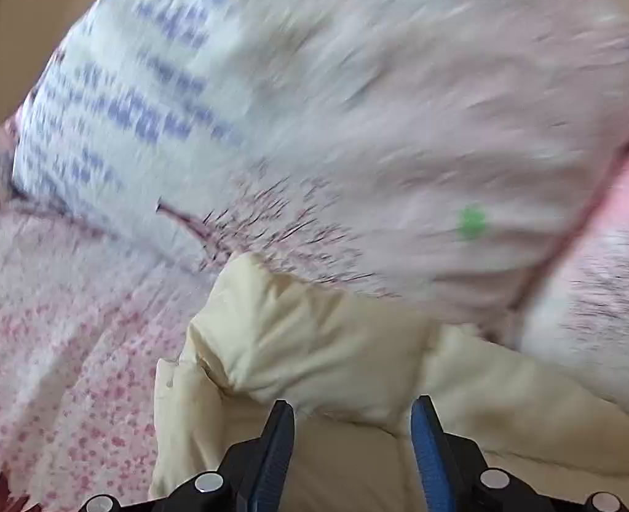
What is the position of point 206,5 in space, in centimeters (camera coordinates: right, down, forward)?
(-6.0, -13.6, 16.6)

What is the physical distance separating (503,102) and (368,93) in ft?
0.262

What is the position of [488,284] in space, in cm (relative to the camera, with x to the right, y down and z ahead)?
(11.7, 1.6, 23.8)

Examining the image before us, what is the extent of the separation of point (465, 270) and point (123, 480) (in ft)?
0.728

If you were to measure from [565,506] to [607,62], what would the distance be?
0.267 m

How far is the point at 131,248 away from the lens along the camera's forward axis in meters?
0.233

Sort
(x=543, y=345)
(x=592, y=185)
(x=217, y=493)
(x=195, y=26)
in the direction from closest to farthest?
(x=217, y=493)
(x=195, y=26)
(x=592, y=185)
(x=543, y=345)

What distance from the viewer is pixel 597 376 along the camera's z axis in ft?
0.914

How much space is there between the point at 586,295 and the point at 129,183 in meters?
0.353

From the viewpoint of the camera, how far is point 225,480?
7.2 centimetres

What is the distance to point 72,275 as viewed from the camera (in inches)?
7.76

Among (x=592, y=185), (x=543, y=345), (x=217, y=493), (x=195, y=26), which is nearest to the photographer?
(x=217, y=493)

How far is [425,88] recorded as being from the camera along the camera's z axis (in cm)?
18.3

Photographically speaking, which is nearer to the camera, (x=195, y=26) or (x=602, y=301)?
(x=195, y=26)

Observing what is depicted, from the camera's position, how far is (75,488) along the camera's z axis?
4.66 inches

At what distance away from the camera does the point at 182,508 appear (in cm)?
6.3

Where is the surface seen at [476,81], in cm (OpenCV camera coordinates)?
(8.6, -10.1, 18.3)

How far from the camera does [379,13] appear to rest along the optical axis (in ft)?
0.551

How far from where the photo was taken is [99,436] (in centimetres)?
14.3

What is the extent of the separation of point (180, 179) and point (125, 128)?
4.6 centimetres

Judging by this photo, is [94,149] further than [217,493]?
Yes

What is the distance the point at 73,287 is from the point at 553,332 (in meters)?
0.372

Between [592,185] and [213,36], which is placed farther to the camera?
[592,185]
